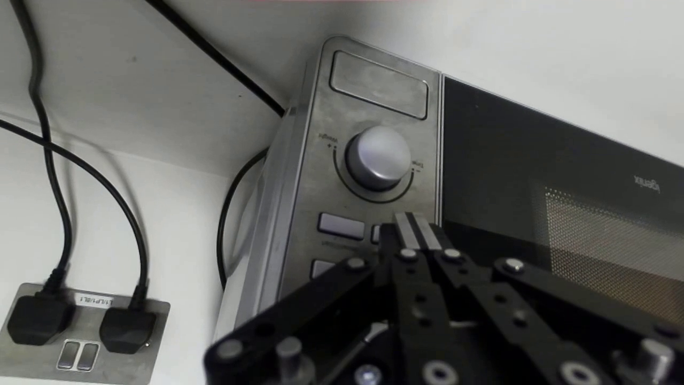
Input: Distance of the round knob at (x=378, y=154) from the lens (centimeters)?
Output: Somewhere near 17.6 cm.
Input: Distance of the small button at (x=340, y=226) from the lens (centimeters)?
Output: Somewhere near 16.9 cm.
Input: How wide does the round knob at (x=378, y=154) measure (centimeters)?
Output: Close to 3.2 cm.
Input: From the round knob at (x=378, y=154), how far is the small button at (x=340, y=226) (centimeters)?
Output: approx 3.9 cm
